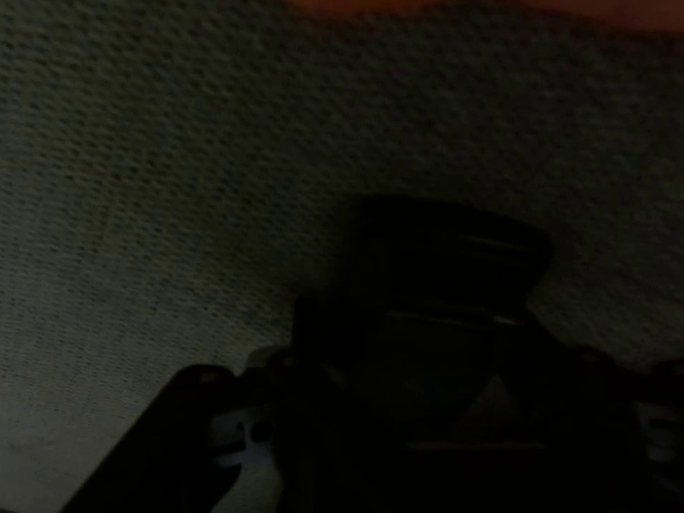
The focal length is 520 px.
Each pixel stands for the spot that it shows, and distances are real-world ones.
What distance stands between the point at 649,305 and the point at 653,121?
0.058 metres

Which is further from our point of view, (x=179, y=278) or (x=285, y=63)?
(x=179, y=278)

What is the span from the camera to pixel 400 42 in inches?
4.24

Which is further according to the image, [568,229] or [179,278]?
[179,278]

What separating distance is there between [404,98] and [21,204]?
109 millimetres

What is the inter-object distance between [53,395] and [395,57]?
0.191 m

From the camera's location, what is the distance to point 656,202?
12.9 centimetres

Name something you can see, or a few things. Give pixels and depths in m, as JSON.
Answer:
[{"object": "seat", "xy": [103, 177], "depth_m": 0.134}]

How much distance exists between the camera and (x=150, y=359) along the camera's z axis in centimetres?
18.7

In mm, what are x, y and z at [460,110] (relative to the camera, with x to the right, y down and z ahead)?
(26, -32, 116)

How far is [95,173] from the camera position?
0.134m

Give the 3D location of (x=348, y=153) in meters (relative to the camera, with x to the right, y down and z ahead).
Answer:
(0.001, -0.025, 0.125)

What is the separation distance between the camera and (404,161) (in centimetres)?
12.5

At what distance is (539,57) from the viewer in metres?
0.108

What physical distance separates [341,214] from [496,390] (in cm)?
9.5

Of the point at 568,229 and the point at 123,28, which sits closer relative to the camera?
the point at 123,28

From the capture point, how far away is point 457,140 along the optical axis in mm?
121

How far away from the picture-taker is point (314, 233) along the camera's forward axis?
5.58 inches
